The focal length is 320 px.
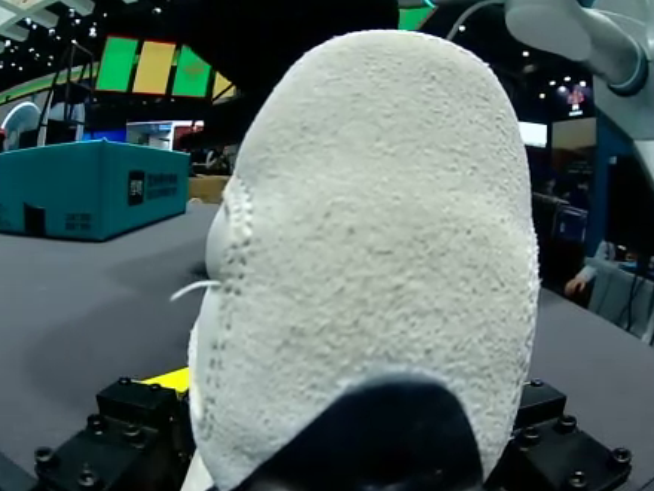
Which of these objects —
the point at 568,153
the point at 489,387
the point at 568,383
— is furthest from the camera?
the point at 568,153

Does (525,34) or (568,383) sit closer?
(568,383)

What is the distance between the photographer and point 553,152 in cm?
358.8

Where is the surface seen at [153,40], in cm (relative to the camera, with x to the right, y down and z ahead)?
(-307.2, -357.2, 401.7)

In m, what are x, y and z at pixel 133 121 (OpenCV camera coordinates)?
(-3.288, -2.099, 4.277)

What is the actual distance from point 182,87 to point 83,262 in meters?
5.317

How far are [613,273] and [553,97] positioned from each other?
433.8cm

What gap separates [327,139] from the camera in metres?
0.055

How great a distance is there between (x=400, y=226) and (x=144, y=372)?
151mm

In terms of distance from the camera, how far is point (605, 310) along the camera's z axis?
0.756 metres

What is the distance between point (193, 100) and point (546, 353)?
551.6 cm

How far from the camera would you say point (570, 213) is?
3284 millimetres

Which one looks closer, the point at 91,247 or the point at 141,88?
the point at 91,247

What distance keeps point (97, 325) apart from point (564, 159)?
4.923 metres

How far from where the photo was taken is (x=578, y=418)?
0.352 feet

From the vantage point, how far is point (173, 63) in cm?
423.6

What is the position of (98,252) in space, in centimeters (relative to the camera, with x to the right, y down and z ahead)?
(-28.5, 0.6, 31.8)

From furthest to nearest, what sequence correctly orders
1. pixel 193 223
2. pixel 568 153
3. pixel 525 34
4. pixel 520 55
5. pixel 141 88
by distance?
pixel 141 88, pixel 520 55, pixel 568 153, pixel 193 223, pixel 525 34

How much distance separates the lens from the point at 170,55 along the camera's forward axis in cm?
419.7

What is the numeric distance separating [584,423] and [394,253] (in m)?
0.162

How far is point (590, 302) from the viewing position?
0.850 meters

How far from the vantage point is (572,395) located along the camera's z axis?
12.9 cm

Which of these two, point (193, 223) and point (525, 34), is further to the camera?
point (193, 223)
